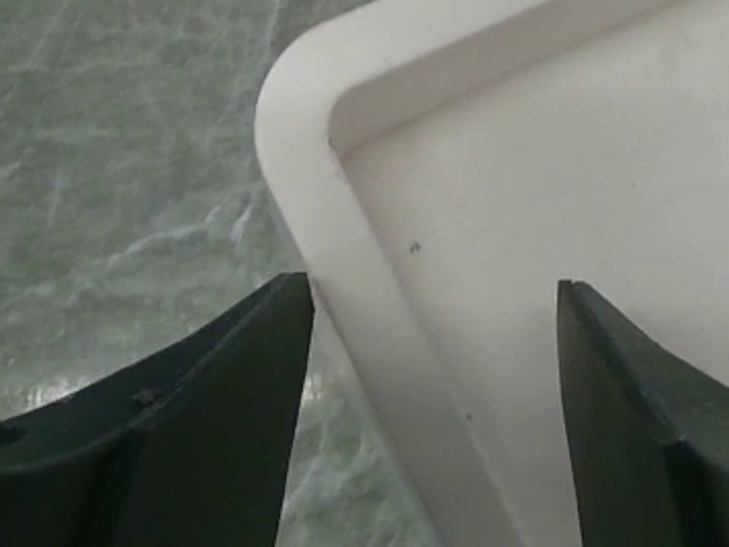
Q: Compute the depth of the spot at pixel [134, 109] in camera coordinates.
a. 83.4 cm b. 44.4 cm c. 294.1 cm d. 156.6 cm
A: b. 44.4 cm
Q: How far off is the spot at pixel [342, 519] from whoever took this picture?
a. 7.1 cm b. 23.0 cm c. 41.4 cm d. 12.8 cm
A: c. 41.4 cm
Q: Looking at this photo, would you say the spot at pixel [162, 320] is nearer to the camera than the spot at pixel [308, 62]?
a. No b. Yes
A: a. No
Q: Need the farther of the spot at pixel [695, 23] and the spot at pixel [560, 7] from the camera.
a. the spot at pixel [560, 7] b. the spot at pixel [695, 23]
A: b. the spot at pixel [695, 23]
